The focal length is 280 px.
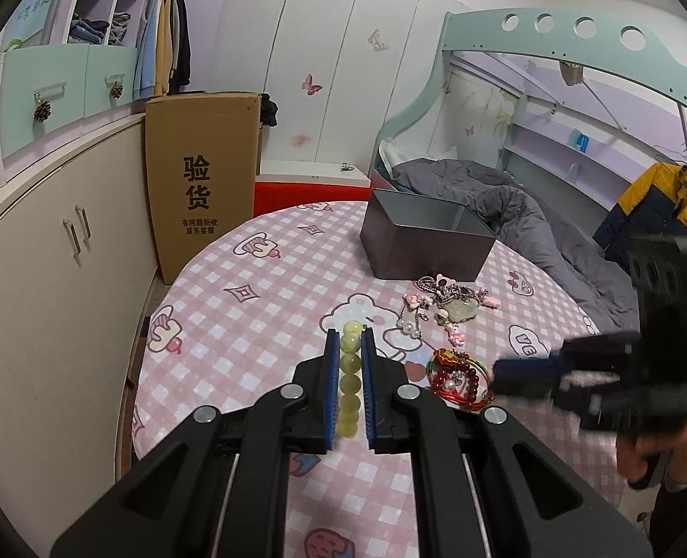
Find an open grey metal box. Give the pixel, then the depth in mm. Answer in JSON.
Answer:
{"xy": [421, 246], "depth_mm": 287}

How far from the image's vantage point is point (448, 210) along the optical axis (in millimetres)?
369

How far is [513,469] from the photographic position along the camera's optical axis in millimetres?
43

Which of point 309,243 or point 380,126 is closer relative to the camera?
point 309,243

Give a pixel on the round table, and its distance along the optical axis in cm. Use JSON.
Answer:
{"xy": [266, 305], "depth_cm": 24.4}

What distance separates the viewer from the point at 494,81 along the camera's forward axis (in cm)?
150.3

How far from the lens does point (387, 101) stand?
153.7cm

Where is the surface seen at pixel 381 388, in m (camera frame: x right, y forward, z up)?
(0.012, 0.083, -0.034)

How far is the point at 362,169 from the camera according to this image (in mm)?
1811

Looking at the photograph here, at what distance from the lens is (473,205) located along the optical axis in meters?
1.259

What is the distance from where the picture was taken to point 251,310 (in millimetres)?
237

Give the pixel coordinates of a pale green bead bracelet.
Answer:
(349, 383)

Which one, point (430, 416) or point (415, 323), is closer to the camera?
point (430, 416)

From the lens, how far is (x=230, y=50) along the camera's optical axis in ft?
3.555

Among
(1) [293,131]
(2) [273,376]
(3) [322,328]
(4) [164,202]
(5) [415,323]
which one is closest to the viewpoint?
(2) [273,376]

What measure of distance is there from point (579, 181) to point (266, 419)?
84.23 inches

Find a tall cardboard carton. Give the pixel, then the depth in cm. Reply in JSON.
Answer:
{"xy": [202, 177], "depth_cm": 91.9}

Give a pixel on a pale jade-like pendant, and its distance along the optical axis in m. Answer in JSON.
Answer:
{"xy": [462, 312], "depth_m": 0.277}

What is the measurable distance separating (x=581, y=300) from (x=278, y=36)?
6.102ft

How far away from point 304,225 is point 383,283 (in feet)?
0.449

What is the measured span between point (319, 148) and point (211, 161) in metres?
0.922

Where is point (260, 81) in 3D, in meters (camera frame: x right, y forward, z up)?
(-0.485, 1.272, 1.115)
